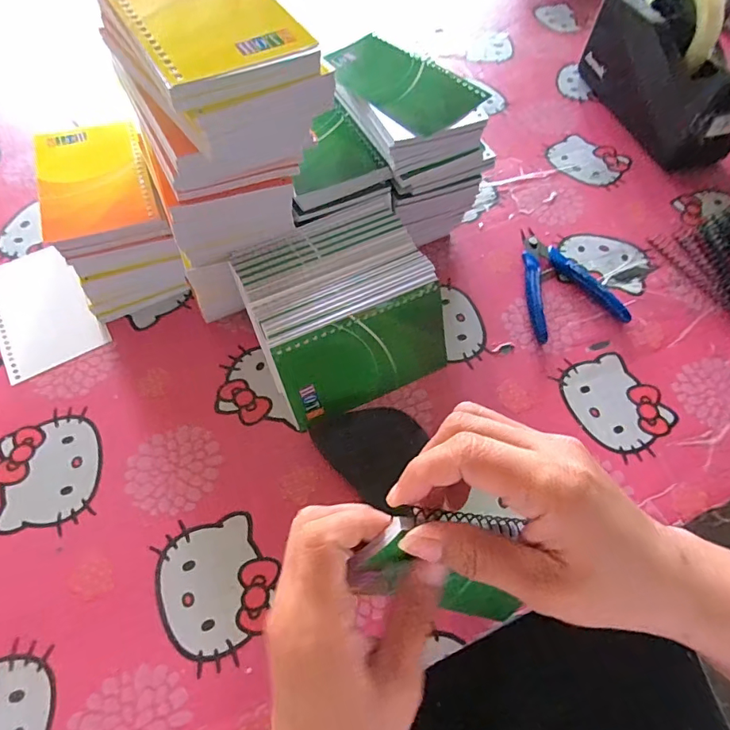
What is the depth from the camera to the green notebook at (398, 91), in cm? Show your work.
Opposite edges: (331, 52), (461, 120)
Physical span across the view ≈ 11.7 cm
Span in pixels = √((461 − 331)² + (120 − 52)²) = 147 px
Focal length ≈ 460 px
Distance from the camera = focal length × physical span / span in pixels = 460 × 11.7 / 147 = 36.6 cm
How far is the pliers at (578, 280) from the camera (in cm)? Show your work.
Opposite edges: (537, 238), (537, 342)
Physical span across the view ≈ 9.3 cm
Span in pixels = 342 − 238 = 104 px
Distance from the camera = focal length × physical span / span in pixels = 460 × 9.3 / 104 = 41.1 cm
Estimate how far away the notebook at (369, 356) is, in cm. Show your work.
Opposite edges: (285, 390), (443, 323)
Physical span across the view ≈ 12.6 cm
Span in pixels = √((443 − 285)² + (390 − 323)²) = 172 px
Distance from the camera = focal length × physical span / span in pixels = 460 × 12.6 / 172 = 33.7 cm
